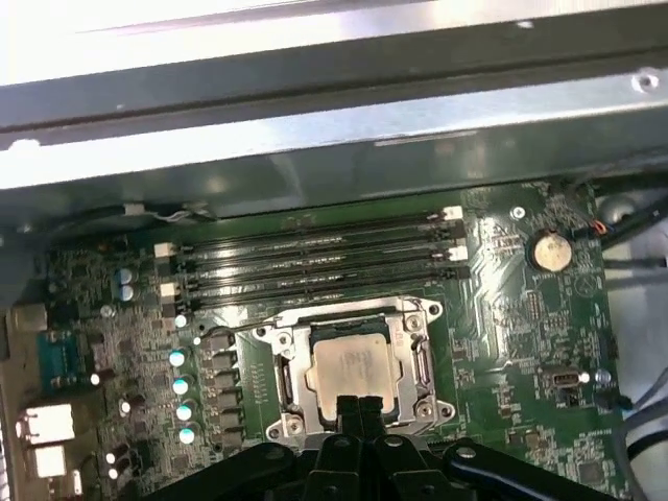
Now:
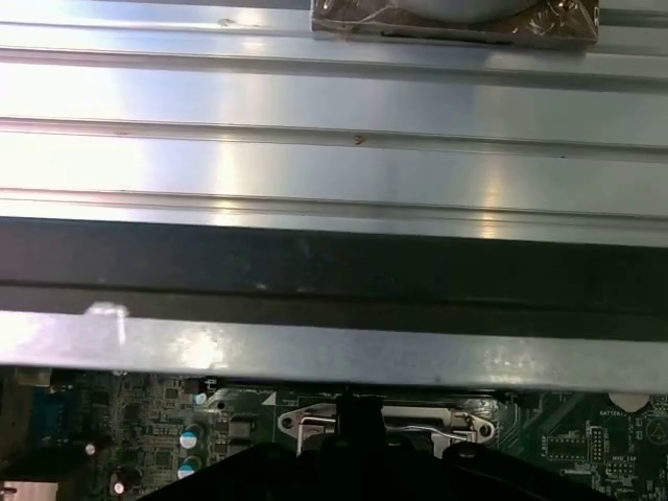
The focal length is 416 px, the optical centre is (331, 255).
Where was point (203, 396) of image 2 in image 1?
[181, 318]
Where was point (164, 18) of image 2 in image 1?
out of view
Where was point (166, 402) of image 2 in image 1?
[154, 332]
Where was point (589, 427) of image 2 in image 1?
[524, 292]
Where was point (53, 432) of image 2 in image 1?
[61, 372]
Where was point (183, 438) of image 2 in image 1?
[172, 358]
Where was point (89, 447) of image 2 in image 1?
[93, 377]
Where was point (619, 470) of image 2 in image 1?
[555, 324]
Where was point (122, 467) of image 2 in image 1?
[127, 393]
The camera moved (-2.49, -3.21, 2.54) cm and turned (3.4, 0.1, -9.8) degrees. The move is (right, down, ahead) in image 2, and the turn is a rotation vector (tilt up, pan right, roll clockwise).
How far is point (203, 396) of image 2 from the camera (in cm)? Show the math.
Same point in image 1: (181, 318)
Lens distortion: small
Corrected for the turn = (181, 318) rotated by (-3.4, -0.1, 9.8) degrees = (168, 317)
Disparity in y = 317 - 396 = -79 px
Pixels from centre = 317 - 255 = 62 px
Depth = (focal length * move down - pixels from centre * move ahead) / disparity = (416 * (-3.21) - 62 * 2.54) / (-79) = (-1335.36 - 157.48) / (-79) = -1492.84 / (-79) = 18.9 cm
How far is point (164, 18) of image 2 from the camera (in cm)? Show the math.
Same point in image 1: out of view, so can't triangulate
Depth ~ 23.5 cm
